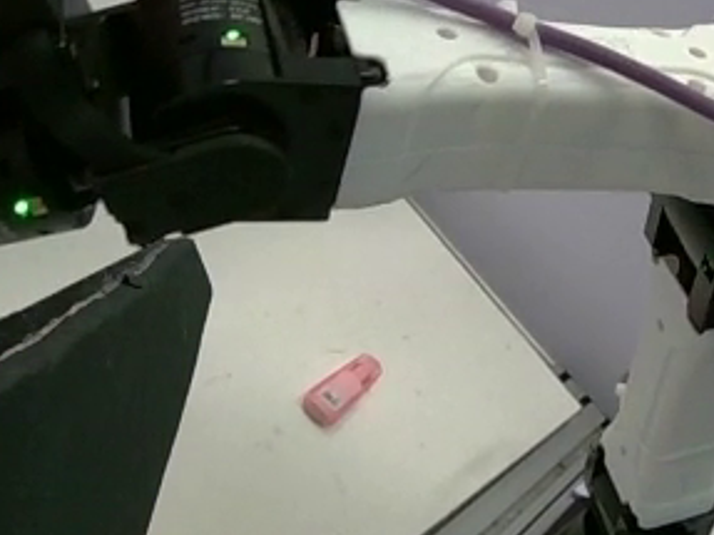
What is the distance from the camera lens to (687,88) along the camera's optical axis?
333 mm

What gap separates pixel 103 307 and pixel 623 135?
0.851 ft

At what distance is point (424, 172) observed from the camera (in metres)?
0.330

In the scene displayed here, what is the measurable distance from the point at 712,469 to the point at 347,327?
30.9 centimetres

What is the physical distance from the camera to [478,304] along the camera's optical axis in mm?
904

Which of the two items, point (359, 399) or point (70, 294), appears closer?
point (70, 294)

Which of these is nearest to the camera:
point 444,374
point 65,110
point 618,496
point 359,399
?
point 65,110

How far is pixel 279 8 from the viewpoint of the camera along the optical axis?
31.7 centimetres

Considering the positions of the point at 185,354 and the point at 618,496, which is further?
the point at 618,496

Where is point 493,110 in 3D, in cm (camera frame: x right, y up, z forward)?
(4.6, 5.2, 32.0)

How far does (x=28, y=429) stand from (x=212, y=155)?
0.186m

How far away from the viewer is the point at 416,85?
0.306 meters

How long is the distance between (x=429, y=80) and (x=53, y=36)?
11.1cm

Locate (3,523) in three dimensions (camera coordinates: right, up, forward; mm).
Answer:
(-33, -24, 102)

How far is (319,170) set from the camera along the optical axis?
0.310 meters

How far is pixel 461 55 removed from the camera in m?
0.320

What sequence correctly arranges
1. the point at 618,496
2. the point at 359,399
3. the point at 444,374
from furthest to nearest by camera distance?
the point at 444,374 → the point at 359,399 → the point at 618,496

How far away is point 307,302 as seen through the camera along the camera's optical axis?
76.0 cm

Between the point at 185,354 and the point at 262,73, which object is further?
the point at 262,73

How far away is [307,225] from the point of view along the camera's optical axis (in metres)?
0.830

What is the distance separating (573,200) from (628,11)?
0.188 metres

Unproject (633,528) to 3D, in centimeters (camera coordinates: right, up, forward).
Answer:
(17.0, -16.0, 60.1)

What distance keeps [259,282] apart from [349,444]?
0.460 ft
